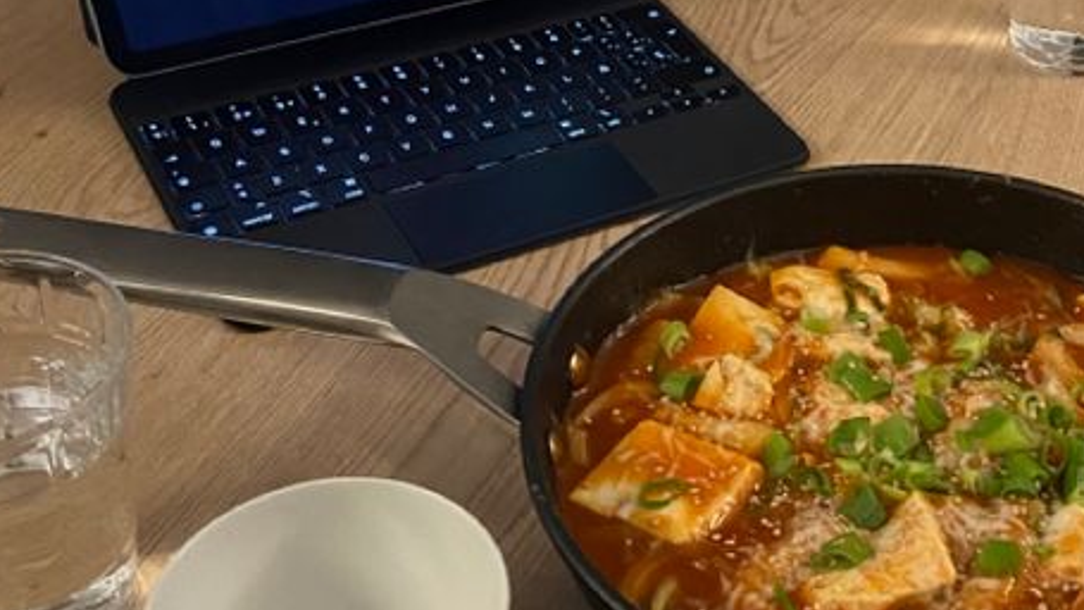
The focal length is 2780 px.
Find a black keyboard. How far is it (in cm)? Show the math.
Location: (422, 120)
Opposite edges: (156, 182), (708, 53)
Apparent span = √((708 − 156)² + (182 − 53)²) = 567 px
Physical span ≈ 20.2 cm
Distance from the camera = focal length × physical span ÷ apparent span = 2780 × 20.2 ÷ 567 = 99.0 cm
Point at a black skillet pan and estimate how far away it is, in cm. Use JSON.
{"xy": [708, 251], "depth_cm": 86.9}
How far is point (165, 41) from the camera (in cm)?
99.3
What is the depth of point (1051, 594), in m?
0.78
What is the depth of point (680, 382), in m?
0.84
